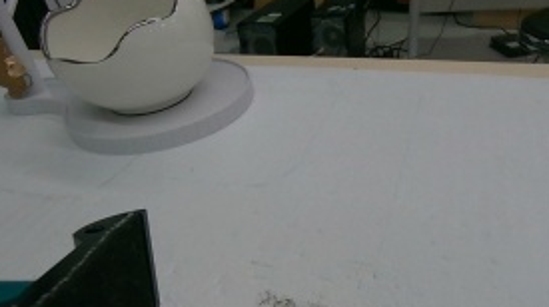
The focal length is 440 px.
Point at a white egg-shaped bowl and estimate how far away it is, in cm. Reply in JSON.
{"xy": [126, 40], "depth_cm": 30.1}
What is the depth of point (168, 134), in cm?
33.6
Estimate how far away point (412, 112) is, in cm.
34.8
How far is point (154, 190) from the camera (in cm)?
29.9
